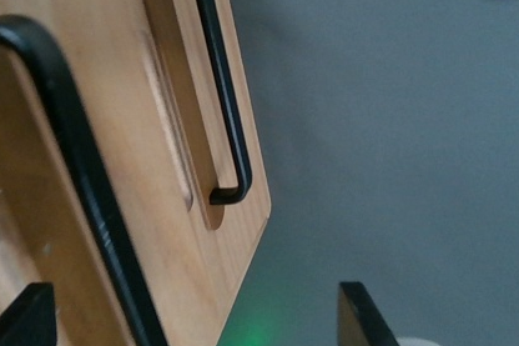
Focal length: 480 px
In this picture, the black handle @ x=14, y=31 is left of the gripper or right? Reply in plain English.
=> Confirmed: left.
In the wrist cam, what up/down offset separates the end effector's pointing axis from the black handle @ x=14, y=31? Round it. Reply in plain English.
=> Go 0.08 m up.
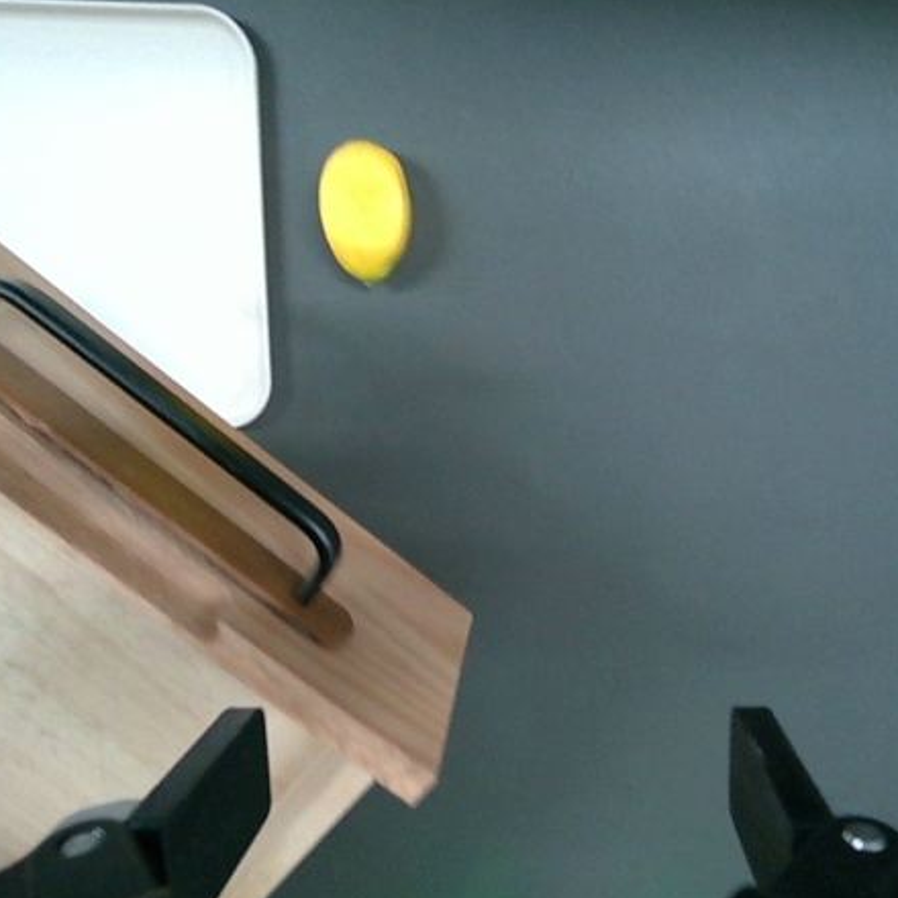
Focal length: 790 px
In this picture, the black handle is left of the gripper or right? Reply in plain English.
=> Confirmed: left.
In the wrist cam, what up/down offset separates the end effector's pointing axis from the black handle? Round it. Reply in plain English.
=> Go 0.09 m up.
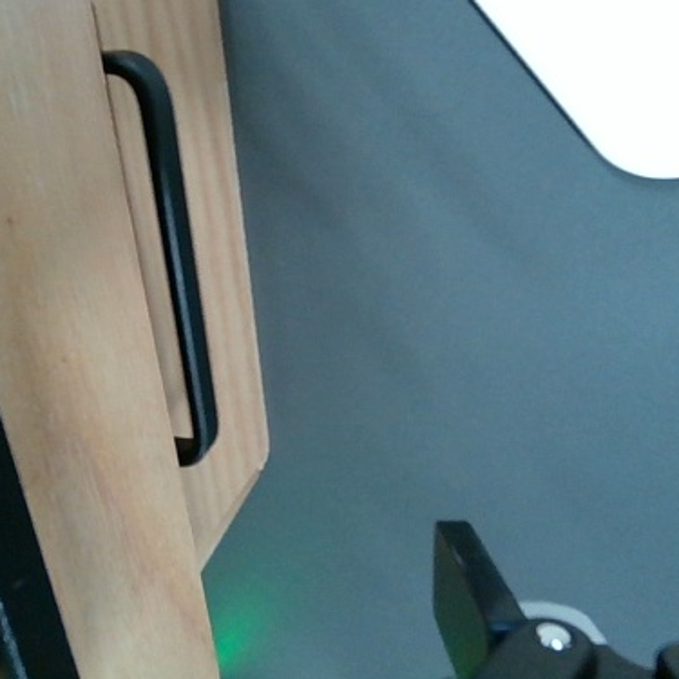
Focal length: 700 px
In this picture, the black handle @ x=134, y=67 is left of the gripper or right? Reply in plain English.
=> Confirmed: left.
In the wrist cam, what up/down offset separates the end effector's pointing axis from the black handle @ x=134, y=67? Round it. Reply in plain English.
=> Go 0.12 m up.
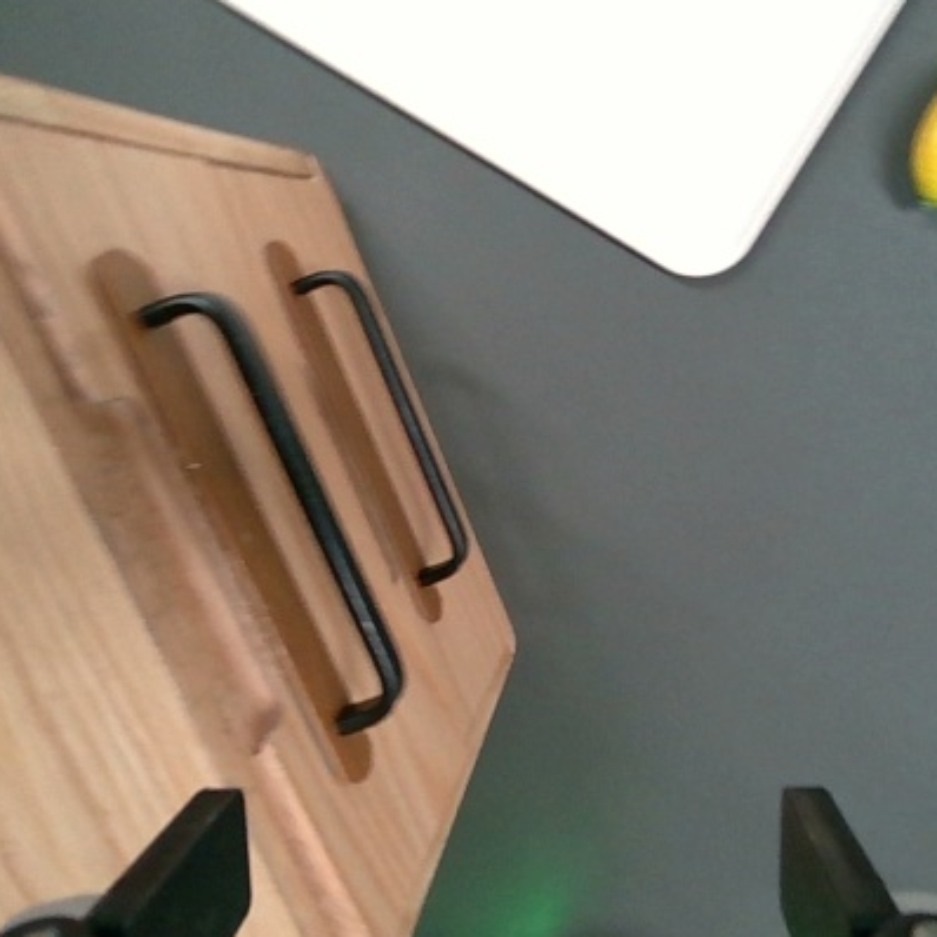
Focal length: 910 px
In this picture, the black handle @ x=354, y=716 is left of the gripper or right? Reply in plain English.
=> Confirmed: left.
